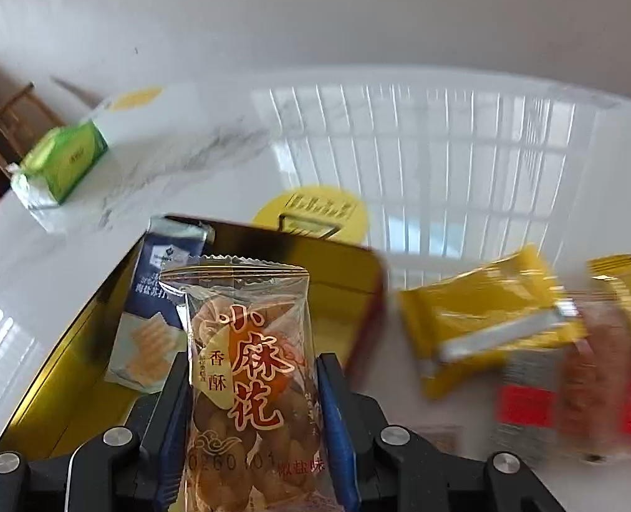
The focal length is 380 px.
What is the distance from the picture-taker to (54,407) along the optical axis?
19.7 centimetres

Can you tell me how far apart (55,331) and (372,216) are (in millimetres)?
290

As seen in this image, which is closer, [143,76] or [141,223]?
[141,223]

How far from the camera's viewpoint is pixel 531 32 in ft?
2.52

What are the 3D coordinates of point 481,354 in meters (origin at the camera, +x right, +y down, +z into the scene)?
(0.089, 0.050, 0.184)

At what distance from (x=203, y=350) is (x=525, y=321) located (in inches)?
6.70

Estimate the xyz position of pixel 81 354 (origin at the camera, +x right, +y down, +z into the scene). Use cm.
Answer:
(-15.5, 6.7, 21.6)

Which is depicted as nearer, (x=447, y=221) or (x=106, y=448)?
(x=106, y=448)

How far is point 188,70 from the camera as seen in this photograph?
1.18 m

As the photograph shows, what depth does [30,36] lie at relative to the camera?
114.4 cm

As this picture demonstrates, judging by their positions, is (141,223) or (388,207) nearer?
(388,207)

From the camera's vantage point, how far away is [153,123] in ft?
1.71

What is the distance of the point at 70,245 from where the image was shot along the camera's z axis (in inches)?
14.11

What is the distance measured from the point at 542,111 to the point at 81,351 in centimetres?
49.5

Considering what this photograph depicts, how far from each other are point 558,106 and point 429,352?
35.6cm

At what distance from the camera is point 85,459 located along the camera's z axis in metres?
0.06

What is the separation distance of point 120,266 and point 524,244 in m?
0.29

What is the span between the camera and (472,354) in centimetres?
18.6

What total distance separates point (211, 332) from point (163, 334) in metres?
0.12

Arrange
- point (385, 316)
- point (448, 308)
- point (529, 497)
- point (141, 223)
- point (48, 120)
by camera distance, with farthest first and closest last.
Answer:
1. point (48, 120)
2. point (141, 223)
3. point (385, 316)
4. point (448, 308)
5. point (529, 497)

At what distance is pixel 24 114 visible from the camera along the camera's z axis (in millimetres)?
1321

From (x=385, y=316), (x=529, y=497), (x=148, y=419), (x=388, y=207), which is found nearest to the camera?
(x=529, y=497)

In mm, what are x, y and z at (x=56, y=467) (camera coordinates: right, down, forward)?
(-55, 47, 60)
